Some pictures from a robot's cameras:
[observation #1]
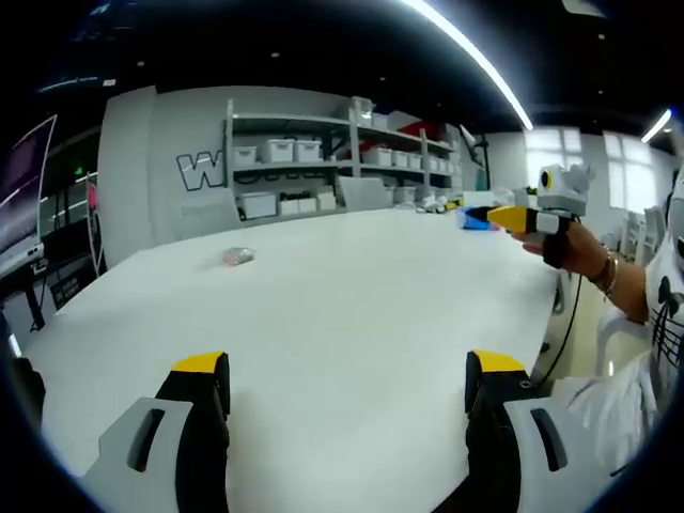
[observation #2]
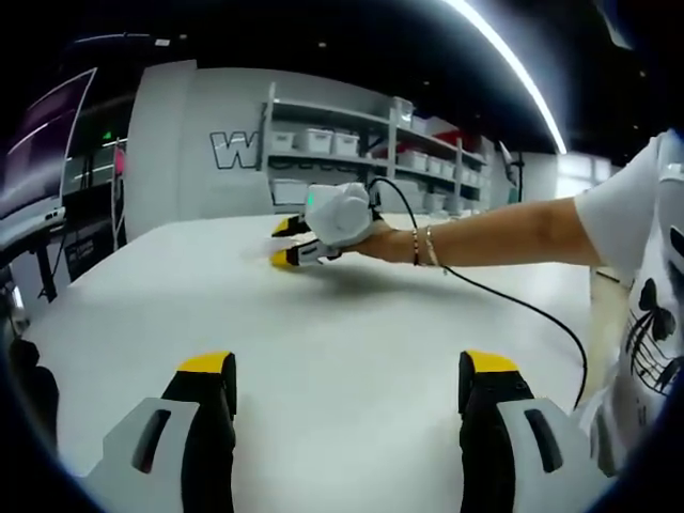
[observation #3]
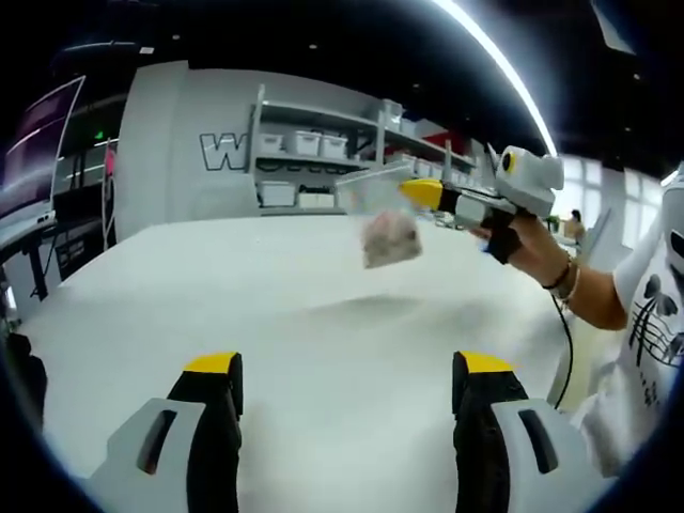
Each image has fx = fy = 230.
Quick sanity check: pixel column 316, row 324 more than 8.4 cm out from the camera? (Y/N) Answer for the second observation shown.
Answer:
Y
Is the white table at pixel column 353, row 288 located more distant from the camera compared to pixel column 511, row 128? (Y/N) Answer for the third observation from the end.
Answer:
N
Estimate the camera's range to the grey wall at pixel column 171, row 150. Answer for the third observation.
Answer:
Its depth is about 181.3 cm.
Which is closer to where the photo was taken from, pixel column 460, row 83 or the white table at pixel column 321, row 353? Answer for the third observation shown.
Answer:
The white table at pixel column 321, row 353 is the nearer one.
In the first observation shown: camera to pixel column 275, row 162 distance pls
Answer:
Maybe 211.9 cm.
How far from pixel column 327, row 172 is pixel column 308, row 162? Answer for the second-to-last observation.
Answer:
34.3 cm
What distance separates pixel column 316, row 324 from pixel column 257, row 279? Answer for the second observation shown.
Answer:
My estimate is 13.9 cm.
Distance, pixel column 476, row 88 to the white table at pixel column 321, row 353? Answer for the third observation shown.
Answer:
Just about 406.3 cm.
